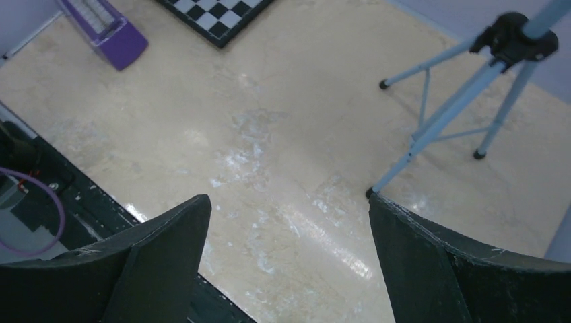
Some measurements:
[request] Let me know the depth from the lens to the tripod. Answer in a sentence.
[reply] The camera sees the tripod at a depth of 27.1 centimetres.
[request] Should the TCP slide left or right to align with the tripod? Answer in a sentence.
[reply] The lateral correction needed for the tripod is to the right.
